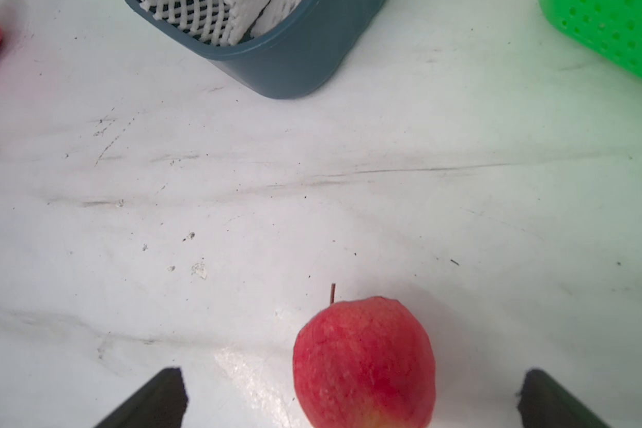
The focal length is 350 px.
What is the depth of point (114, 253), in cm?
25.2
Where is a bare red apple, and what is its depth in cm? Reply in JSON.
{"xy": [364, 360], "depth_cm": 12.6}
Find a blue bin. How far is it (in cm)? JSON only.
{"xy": [281, 63], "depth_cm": 19.2}
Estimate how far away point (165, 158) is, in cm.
26.3
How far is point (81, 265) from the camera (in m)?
0.259
